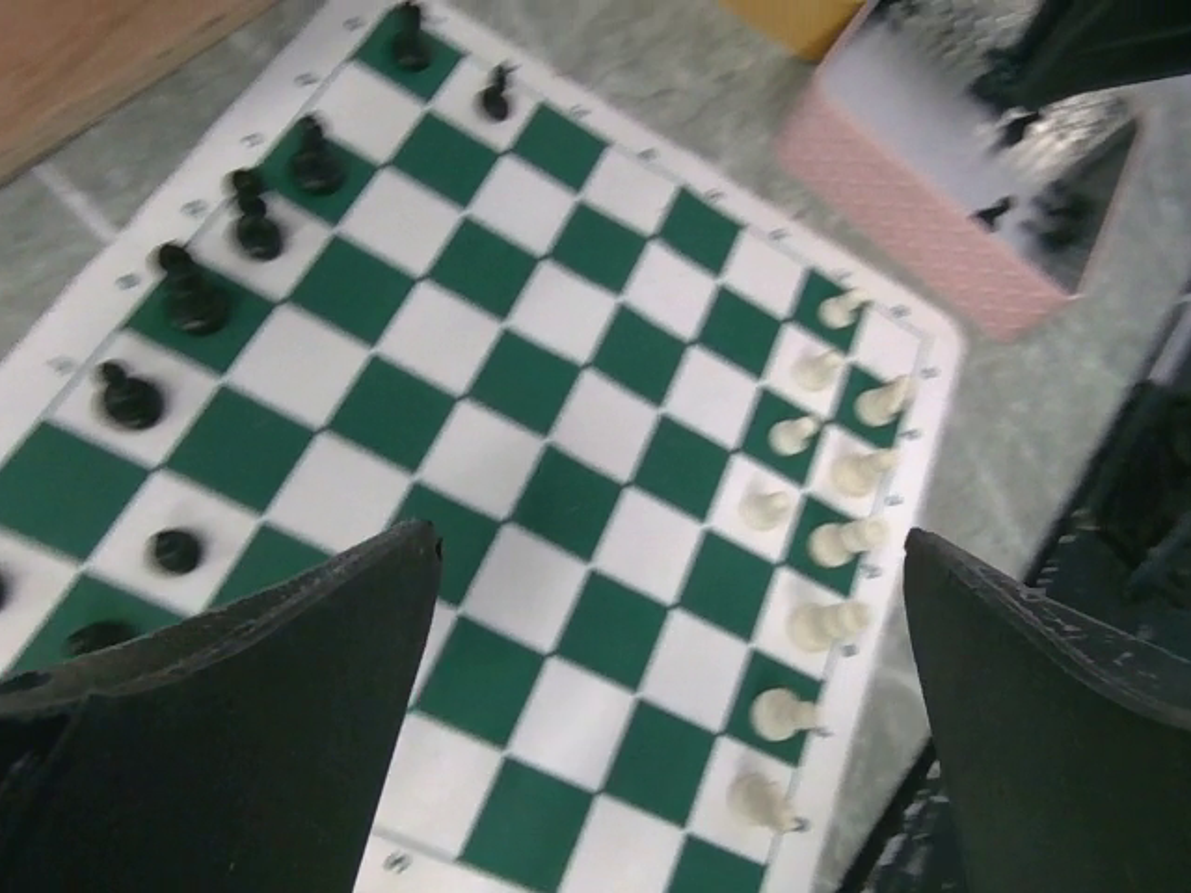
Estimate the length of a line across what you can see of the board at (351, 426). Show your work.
Actual size ≈ 33.7 cm
Edge pixels: (63, 296), (875, 663)
Apparent size = √((875 - 63)² + (663 - 296)²) = 891 px
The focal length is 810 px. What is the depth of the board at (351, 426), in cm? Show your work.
Depth = focal length · actual size / apparent size = 810 · 33.7 / 891 = 30.6 cm
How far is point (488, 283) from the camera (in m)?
0.332
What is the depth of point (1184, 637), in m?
0.418
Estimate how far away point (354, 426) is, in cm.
29.6
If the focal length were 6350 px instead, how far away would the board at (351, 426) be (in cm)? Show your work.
Depth = focal length · actual size / apparent size = 6350 · 33.7 / 891 = 240.2 cm
